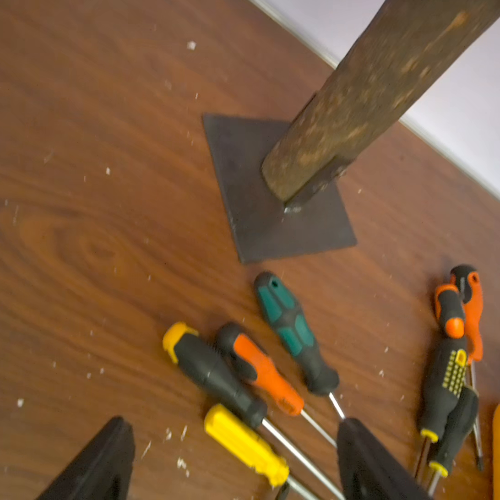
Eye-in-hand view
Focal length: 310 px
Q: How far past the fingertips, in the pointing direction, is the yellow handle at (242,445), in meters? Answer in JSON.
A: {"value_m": 0.068}
